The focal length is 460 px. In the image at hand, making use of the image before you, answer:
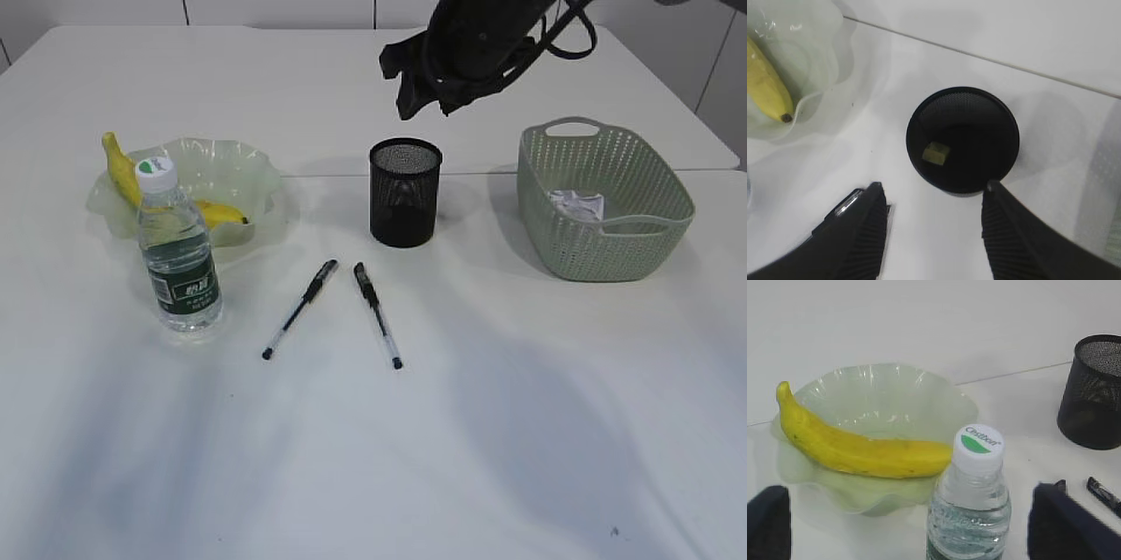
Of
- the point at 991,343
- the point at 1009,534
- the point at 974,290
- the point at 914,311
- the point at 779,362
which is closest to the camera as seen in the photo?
the point at 1009,534

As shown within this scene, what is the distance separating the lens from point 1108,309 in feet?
2.64

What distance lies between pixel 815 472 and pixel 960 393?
18.2 cm

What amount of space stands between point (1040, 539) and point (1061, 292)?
2.646 feet

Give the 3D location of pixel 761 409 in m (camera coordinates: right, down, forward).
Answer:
(-0.220, -0.014, 0.578)

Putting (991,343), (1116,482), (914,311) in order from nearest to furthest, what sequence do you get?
(1116,482)
(991,343)
(914,311)

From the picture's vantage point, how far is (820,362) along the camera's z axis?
65.7 centimetres

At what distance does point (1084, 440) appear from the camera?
54.7 centimetres

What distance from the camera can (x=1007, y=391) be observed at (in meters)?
0.62

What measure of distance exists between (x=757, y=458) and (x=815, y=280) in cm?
46.1

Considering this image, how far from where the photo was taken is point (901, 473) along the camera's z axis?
479 millimetres

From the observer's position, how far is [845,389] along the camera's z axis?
548 millimetres

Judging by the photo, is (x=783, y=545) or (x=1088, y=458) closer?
(x=783, y=545)

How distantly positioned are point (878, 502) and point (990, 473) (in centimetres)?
15.9

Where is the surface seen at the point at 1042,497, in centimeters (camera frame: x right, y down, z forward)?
(2.5, 1.8, 11.2)

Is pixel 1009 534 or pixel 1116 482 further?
pixel 1116 482

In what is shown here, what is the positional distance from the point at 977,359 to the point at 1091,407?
0.21 meters

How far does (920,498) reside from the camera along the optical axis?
473 millimetres

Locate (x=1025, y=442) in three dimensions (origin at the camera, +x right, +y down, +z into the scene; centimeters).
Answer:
(10.7, 2.6, 55.3)

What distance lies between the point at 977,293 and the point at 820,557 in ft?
1.88

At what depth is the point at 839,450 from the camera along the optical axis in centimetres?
47.9

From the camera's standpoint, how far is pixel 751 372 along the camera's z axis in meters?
0.63

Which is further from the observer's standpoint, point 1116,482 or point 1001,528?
point 1116,482
